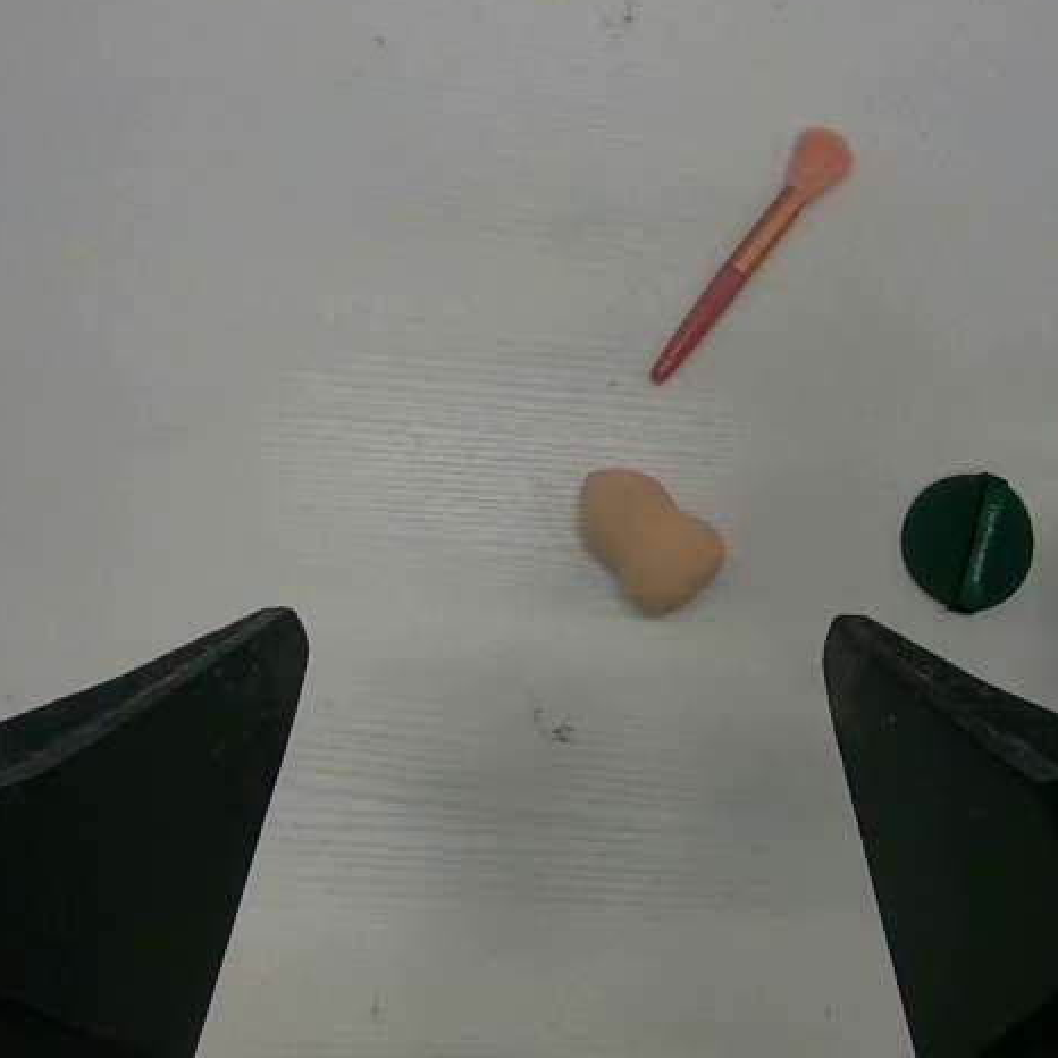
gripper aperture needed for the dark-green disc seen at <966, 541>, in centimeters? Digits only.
4.9
